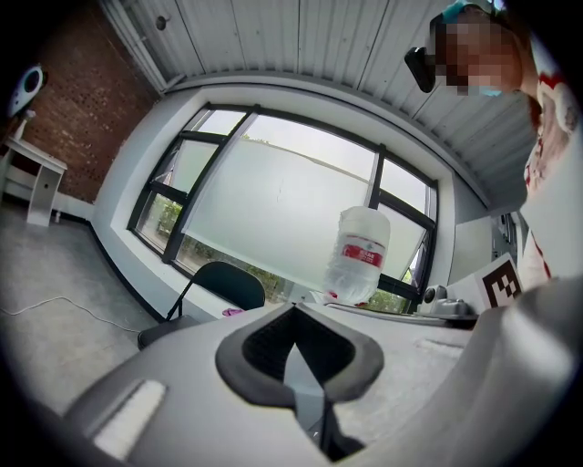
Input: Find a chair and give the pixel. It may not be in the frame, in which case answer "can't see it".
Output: (224, 285)
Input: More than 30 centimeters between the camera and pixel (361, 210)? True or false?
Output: True.
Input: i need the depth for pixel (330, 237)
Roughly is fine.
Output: Close to 120 centimeters.
